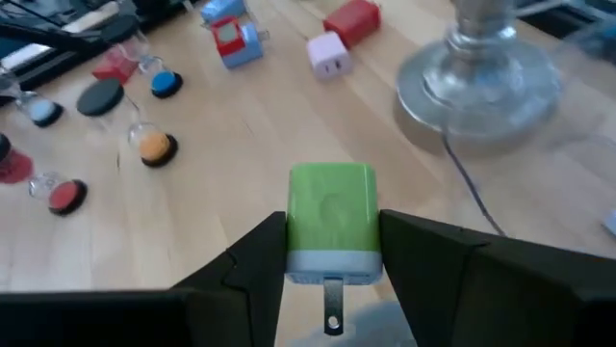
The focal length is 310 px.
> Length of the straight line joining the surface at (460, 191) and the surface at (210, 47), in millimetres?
Around 398 millimetres.
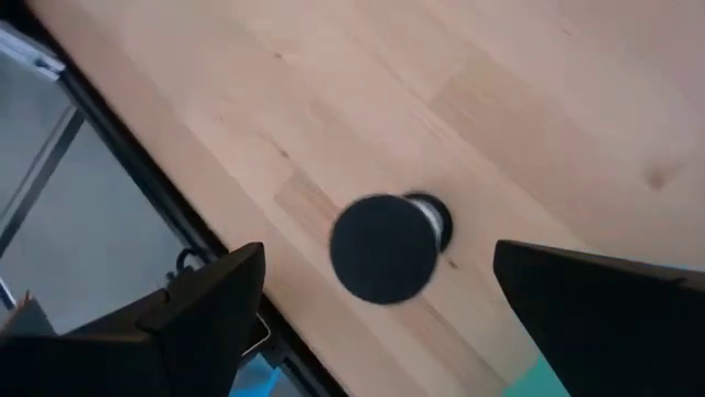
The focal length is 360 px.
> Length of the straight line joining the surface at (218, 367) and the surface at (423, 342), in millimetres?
Around 193 millimetres.
